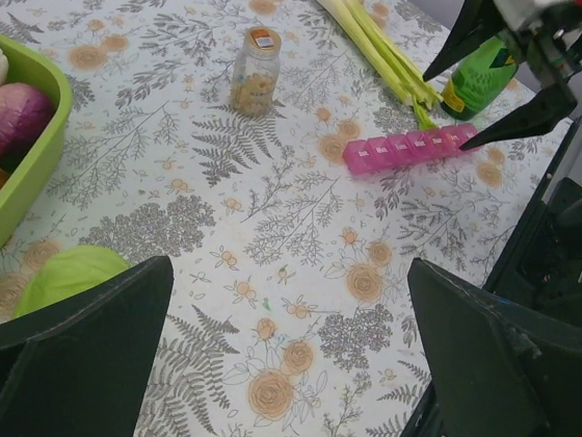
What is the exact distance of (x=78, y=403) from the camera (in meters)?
0.087

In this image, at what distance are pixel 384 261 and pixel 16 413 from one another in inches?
15.96

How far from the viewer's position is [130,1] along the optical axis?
0.538m

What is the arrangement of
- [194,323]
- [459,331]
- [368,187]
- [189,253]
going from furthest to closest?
[368,187] > [189,253] > [194,323] > [459,331]

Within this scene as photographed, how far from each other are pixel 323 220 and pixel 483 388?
0.362m

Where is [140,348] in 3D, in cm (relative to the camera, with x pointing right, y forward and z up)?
(-4.5, 12.1, -3.8)

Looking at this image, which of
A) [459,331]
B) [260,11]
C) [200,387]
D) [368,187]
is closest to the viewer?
[459,331]

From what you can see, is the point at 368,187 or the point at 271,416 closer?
the point at 271,416

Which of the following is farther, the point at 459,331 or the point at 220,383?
the point at 220,383

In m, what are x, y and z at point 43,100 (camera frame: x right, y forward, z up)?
(-0.219, 0.358, 0.104)

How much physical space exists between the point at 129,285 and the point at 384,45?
1.862 feet

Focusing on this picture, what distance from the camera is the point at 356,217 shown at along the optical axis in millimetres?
464

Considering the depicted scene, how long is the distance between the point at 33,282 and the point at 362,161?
0.344 meters

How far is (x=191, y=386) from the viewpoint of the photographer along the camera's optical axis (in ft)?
1.127

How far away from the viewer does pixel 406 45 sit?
64.0 cm

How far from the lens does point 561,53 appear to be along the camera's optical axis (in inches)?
11.59

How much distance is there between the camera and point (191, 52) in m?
0.522

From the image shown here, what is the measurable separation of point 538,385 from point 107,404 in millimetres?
95

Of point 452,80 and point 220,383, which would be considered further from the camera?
point 452,80

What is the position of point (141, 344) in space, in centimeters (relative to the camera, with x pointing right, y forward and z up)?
(-4.5, 12.2, -3.8)

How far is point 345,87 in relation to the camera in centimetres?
55.8

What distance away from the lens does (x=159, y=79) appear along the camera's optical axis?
48.8 centimetres

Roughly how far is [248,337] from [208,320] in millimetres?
40
